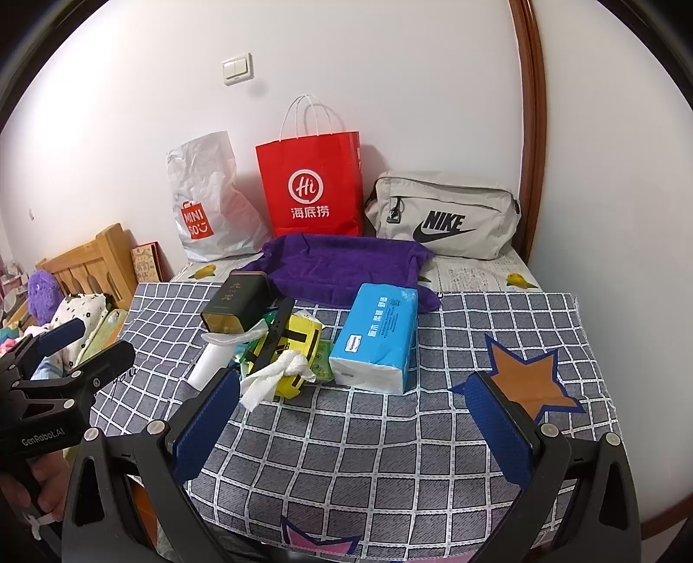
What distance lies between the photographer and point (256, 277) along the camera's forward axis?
0.450 meters

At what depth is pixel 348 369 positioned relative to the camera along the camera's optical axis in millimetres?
307

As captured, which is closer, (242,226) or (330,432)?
(330,432)

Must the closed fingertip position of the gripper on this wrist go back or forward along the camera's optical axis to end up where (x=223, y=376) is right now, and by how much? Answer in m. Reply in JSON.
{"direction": "back", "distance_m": 0.037}

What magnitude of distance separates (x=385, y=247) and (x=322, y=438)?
431 millimetres

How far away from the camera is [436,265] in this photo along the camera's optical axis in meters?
0.552

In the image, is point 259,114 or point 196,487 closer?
point 196,487

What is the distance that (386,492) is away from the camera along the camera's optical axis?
204mm

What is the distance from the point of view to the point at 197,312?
1.539ft

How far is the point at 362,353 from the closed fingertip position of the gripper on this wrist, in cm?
17.5

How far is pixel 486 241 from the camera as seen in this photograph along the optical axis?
54.4 centimetres

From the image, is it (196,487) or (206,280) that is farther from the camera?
(206,280)

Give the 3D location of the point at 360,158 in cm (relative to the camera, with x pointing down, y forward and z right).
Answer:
(-36.3, 64.5, 2.3)

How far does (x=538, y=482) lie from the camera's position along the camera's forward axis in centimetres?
4.1

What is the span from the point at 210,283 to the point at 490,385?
574 millimetres

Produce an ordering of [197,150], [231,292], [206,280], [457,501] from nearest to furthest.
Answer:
[457,501] < [231,292] < [197,150] < [206,280]

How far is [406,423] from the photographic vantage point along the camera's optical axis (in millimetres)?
276

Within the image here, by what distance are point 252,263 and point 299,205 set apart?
188 millimetres

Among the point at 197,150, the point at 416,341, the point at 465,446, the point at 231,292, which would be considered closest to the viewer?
the point at 465,446

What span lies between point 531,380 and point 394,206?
0.457 m

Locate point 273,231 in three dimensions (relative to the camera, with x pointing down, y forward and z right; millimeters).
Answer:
(-169, 672, -207)

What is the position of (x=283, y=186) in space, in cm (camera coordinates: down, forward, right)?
(-26.0, 58.6, -16.5)

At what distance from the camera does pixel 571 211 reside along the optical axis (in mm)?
455

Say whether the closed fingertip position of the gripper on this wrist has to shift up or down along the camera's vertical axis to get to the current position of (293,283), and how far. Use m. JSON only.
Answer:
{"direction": "up", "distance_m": 0.057}

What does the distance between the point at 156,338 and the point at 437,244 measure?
2.061 ft

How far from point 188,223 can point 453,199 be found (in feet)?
2.103

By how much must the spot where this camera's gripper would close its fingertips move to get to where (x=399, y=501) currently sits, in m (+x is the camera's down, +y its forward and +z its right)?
(0.163, 0.068, 0.045)
